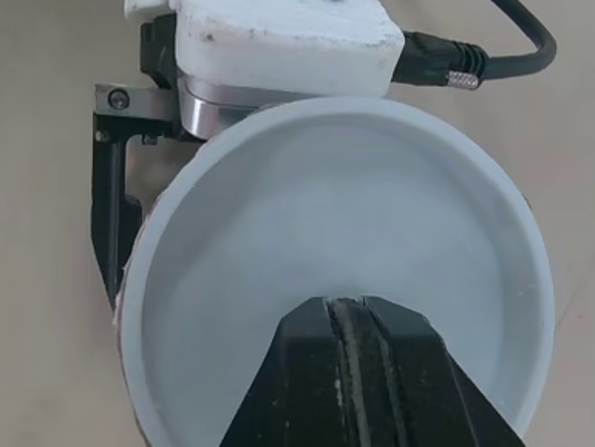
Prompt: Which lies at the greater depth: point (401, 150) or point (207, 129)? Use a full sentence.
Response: Between point (401, 150) and point (207, 129), the object deeper in the scene is point (207, 129).

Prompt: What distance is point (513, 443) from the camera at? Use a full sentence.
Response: Looking through the camera, point (513, 443) is about 6.3 cm away.

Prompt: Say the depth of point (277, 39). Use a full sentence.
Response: The scene depth at point (277, 39) is 12.0 cm.

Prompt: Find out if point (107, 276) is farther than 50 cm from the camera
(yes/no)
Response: no

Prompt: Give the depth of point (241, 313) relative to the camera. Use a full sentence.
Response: Seen from the camera, point (241, 313) lies at a depth of 10.0 cm.

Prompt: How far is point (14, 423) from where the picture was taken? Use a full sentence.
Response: In camera coordinates, point (14, 423) has a depth of 20.2 cm.

